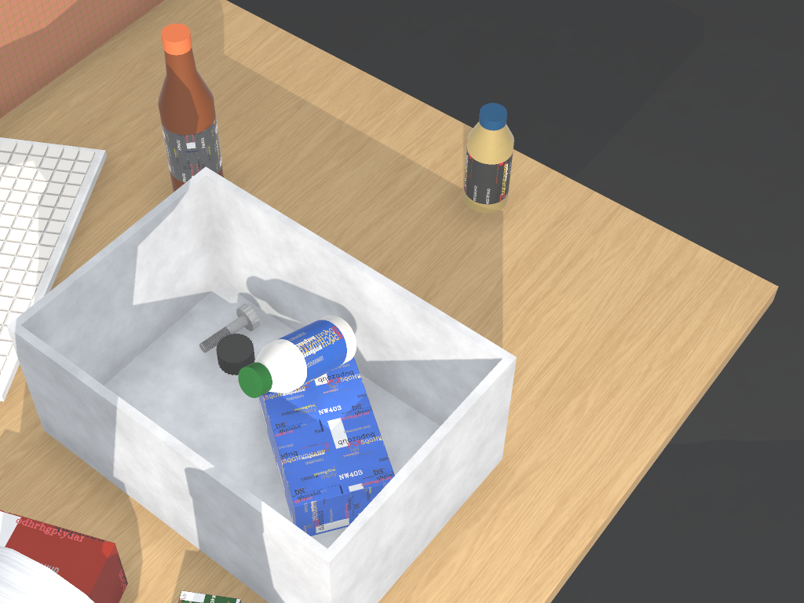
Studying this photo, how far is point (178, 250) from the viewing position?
4.368ft

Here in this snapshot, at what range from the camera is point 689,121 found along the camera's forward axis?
8.841 ft

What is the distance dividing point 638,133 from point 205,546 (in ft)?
5.572

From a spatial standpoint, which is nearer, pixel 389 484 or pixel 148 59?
pixel 389 484

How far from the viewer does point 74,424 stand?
1236 mm

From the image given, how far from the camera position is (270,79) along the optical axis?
64.86 inches

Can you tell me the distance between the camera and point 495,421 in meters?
1.216

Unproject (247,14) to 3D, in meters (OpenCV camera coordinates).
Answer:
(-0.204, -0.379, 1.727)

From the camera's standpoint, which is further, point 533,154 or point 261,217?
point 533,154

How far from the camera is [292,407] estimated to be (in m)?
1.253

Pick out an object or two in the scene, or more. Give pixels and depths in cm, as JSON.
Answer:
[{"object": "bolt", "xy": [234, 327], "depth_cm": 137.1}, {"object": "bottle", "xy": [299, 357], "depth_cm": 120.1}]

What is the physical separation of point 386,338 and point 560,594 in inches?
35.11

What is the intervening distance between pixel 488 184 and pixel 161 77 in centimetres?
46.3

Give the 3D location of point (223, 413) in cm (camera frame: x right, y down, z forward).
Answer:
(-18.1, 11.3, 132.6)

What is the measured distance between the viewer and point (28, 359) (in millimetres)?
1200

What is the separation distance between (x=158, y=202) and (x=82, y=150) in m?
0.118

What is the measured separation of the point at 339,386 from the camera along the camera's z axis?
49.94 inches

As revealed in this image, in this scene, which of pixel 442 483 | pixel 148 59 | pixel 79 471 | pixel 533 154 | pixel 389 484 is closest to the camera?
pixel 389 484
